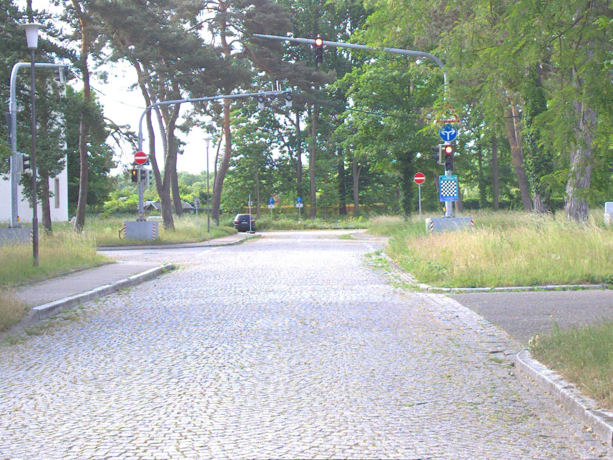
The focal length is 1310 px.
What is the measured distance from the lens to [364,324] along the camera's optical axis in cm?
1701

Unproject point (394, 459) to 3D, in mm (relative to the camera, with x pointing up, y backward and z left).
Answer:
(-1401, -8074, -542)

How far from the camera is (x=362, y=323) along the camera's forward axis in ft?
56.3

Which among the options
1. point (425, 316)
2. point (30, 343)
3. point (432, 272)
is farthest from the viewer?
point (432, 272)

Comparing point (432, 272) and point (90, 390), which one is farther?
point (432, 272)

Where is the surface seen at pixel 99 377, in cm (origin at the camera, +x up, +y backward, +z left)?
(-135, -1210, 191)

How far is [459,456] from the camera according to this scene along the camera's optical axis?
8.15 metres

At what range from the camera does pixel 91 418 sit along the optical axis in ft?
32.0

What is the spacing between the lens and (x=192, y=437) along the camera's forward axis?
8.77 m

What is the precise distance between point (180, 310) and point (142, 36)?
45394 millimetres

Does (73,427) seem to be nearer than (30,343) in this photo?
Yes

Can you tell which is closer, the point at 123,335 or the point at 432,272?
the point at 123,335

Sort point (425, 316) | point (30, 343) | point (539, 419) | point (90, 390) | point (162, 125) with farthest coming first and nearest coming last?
point (162, 125)
point (425, 316)
point (30, 343)
point (90, 390)
point (539, 419)

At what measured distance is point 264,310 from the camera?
19349mm

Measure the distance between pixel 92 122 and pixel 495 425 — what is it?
174ft

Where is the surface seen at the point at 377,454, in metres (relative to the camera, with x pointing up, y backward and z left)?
(-1.40, -8.26, -0.45)

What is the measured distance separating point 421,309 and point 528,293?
3776 millimetres

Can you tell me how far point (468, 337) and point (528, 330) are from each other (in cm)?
91

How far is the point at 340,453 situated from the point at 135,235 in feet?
172

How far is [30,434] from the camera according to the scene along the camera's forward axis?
356 inches

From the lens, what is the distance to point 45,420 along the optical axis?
31.4 feet

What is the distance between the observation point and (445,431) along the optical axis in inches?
354

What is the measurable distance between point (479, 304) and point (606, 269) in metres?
4.97
